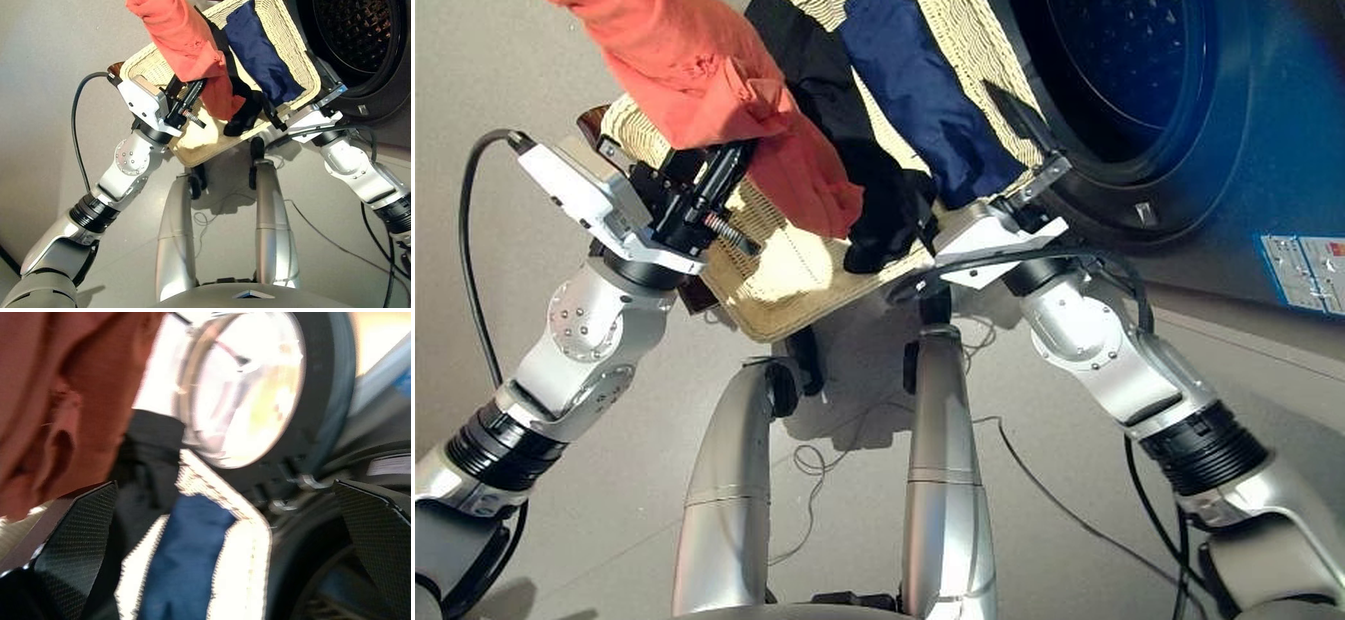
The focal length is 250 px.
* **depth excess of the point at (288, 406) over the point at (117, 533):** 0.094 m
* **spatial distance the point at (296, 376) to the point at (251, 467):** 0.148 m
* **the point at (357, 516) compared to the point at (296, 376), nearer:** the point at (357, 516)
